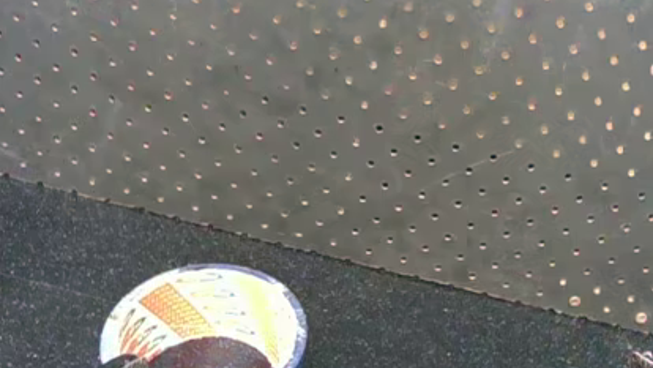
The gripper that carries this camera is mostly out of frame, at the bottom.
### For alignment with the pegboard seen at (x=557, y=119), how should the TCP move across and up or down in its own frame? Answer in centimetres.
right by 10.3 cm, down by 3.5 cm

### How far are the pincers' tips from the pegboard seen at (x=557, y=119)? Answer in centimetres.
26.7 cm

